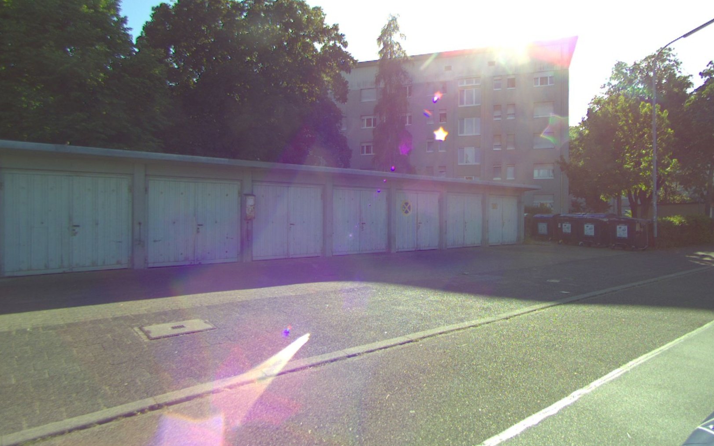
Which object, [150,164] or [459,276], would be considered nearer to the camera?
[459,276]

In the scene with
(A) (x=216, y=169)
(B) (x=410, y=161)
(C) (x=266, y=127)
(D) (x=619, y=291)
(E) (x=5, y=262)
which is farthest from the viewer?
(B) (x=410, y=161)

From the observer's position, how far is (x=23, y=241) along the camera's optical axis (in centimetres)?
968

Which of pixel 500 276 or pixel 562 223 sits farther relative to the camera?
pixel 562 223

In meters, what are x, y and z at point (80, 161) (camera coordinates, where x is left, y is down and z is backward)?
(6.41, -1.36, -10.18)

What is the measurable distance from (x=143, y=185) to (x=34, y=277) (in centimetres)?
296

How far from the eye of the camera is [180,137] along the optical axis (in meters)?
23.6

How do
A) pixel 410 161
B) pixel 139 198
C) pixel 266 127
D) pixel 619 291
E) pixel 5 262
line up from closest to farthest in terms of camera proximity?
pixel 619 291
pixel 5 262
pixel 139 198
pixel 266 127
pixel 410 161

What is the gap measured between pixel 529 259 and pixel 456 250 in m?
3.53

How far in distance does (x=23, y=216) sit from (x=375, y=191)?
32.9ft

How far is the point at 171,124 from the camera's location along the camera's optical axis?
2328 cm

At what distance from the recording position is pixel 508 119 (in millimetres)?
39485

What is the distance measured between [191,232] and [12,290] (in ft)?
14.0

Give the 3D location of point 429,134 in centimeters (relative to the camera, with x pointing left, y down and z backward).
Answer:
(-709, -831, -4214)

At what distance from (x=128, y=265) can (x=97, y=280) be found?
166 centimetres

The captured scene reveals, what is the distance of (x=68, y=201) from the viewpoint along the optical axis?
10139 millimetres

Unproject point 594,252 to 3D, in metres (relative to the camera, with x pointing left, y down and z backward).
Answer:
(-8.70, 1.02, -15.95)

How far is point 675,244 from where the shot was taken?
1957 centimetres

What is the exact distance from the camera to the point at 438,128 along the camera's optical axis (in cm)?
4182

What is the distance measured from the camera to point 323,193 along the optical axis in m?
14.4

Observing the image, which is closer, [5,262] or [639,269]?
[5,262]

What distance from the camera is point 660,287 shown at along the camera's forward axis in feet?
30.1

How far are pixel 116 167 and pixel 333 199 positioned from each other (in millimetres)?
6392
